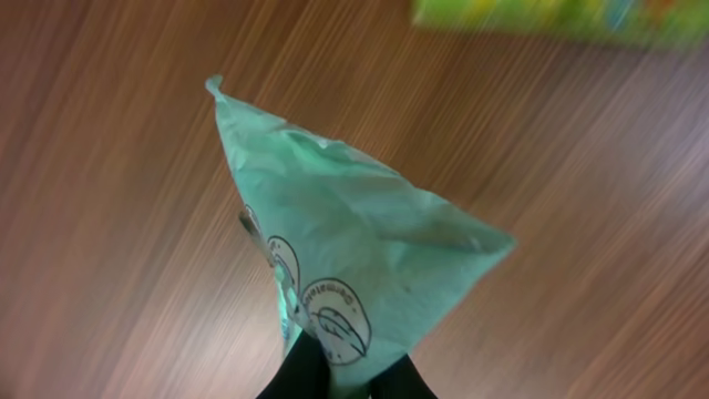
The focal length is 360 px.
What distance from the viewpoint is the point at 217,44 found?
0.219 meters

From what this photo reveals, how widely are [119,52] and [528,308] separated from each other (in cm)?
30.1

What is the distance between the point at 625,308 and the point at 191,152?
28.1 centimetres

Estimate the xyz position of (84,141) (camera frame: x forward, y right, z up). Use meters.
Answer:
(0.237, -0.178, 0.038)

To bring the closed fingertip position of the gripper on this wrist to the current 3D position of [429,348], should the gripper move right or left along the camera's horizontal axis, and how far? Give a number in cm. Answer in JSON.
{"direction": "right", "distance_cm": 5.0}

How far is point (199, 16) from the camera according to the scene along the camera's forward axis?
0.218m

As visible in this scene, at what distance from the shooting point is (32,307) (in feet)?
0.852

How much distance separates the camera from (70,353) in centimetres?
26.1

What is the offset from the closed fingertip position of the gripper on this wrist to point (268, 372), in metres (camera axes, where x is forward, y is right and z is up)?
(0.149, -0.056, -0.084)

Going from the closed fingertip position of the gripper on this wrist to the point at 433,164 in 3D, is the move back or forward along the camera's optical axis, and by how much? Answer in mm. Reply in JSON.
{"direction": "forward", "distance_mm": 117}

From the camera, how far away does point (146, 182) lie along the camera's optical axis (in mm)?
236

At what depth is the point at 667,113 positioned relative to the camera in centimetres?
19.3

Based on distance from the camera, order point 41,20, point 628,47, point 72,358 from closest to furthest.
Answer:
1. point 628,47
2. point 41,20
3. point 72,358

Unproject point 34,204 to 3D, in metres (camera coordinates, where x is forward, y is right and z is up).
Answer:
(0.248, -0.221, -0.004)

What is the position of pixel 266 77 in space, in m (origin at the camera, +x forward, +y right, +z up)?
(0.217, -0.051, 0.073)

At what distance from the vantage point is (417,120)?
21.0 centimetres

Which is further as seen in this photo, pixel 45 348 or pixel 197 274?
pixel 45 348

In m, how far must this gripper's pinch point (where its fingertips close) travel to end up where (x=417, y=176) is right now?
0.134

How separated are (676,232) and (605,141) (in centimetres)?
6.6

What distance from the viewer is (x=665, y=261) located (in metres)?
0.203

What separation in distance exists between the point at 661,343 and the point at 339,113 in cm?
23.3

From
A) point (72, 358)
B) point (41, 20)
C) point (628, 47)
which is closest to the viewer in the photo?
point (628, 47)

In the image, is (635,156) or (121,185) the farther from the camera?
(121,185)

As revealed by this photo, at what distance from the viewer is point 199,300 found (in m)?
0.243

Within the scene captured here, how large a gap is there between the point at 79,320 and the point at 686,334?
39.4 centimetres

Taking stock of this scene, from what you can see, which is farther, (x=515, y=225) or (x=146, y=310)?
(x=146, y=310)

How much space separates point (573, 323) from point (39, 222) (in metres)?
0.359
